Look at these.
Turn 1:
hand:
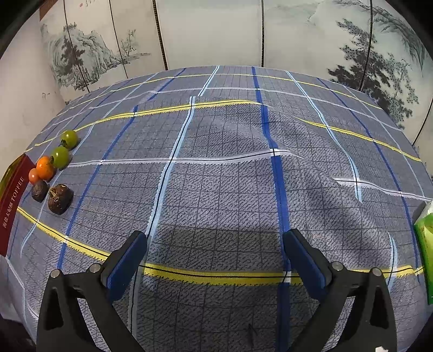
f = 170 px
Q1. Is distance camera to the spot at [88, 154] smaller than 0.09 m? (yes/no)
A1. No.

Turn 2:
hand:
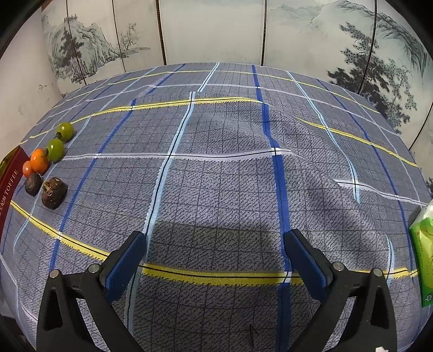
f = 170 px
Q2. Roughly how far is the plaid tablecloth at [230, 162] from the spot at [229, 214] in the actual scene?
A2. 0.052 m.

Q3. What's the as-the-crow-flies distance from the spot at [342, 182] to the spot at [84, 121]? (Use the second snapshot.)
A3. 0.423 m.

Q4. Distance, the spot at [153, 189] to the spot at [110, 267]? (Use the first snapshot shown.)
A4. 0.092 m.

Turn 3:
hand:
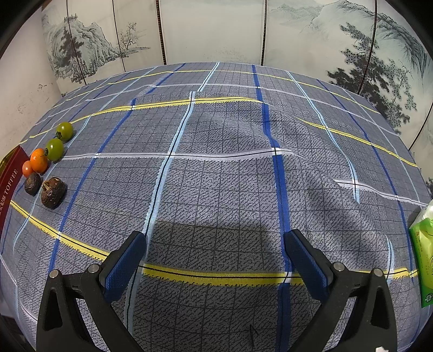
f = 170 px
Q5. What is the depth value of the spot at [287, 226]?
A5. 0.114 m.

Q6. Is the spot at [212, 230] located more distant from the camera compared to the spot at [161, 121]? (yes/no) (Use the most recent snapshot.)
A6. No.

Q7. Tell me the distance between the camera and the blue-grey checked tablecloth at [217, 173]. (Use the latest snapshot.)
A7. 0.147 m.

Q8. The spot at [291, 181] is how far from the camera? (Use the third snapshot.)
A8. 0.128 m.

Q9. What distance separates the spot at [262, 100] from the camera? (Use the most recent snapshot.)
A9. 0.237 m.

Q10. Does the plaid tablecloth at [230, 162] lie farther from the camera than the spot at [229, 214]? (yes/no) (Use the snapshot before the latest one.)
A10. Yes.

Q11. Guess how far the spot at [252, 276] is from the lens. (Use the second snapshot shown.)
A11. 0.092 m.

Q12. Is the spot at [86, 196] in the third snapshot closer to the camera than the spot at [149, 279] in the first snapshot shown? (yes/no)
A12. No.

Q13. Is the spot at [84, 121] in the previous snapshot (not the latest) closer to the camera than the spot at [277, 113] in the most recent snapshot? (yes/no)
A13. No.

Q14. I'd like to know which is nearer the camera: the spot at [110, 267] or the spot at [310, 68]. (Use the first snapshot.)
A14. The spot at [110, 267].

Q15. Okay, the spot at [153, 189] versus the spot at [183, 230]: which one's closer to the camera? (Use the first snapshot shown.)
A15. The spot at [183, 230].

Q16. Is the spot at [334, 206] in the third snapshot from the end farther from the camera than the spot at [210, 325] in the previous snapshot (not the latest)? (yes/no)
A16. Yes.

